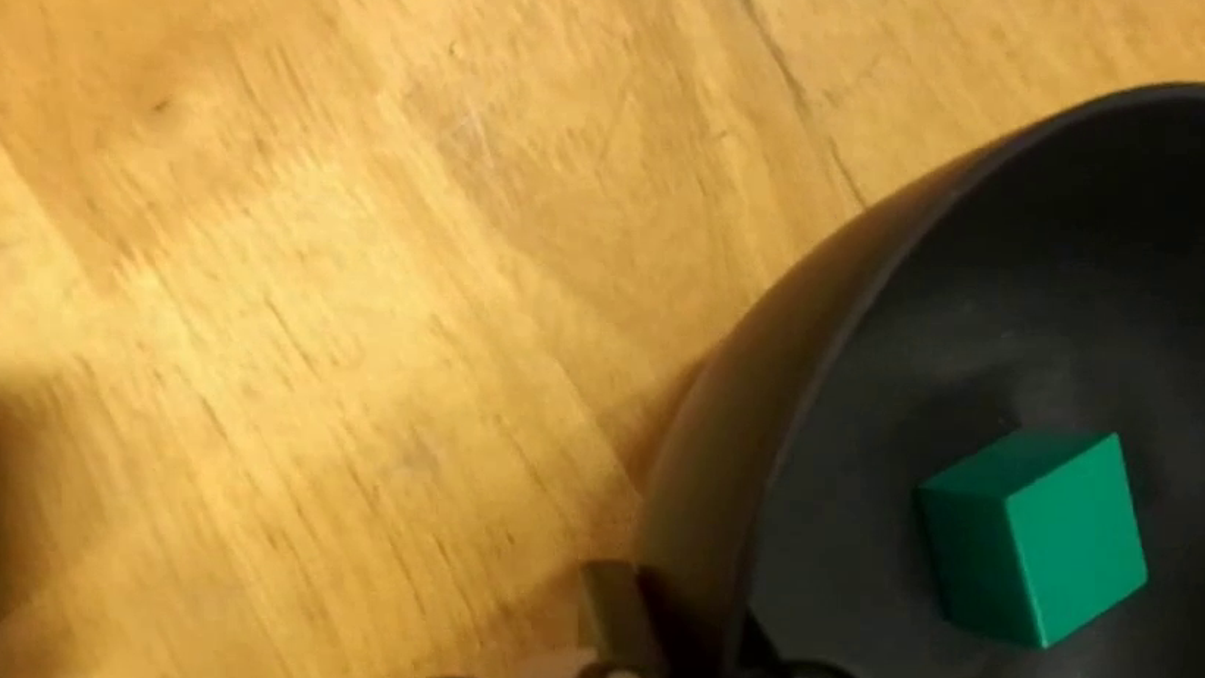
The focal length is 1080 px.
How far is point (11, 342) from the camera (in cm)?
23.0
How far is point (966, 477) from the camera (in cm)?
19.6
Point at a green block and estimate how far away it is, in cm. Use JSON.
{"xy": [1031, 527], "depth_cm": 18.6}
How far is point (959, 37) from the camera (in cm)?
23.6
